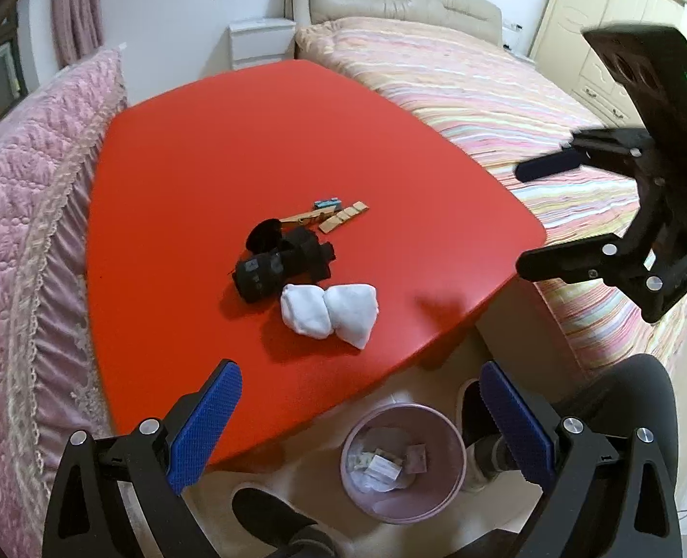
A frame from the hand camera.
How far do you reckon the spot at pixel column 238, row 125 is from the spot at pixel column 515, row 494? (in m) 0.996 metres
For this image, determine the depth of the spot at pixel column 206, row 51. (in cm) 131.7 centimetres
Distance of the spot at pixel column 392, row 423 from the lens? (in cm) 55.3 centimetres
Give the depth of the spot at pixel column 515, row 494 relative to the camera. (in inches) 19.9 inches
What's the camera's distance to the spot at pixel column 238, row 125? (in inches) 15.6 inches
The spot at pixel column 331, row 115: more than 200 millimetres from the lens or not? yep
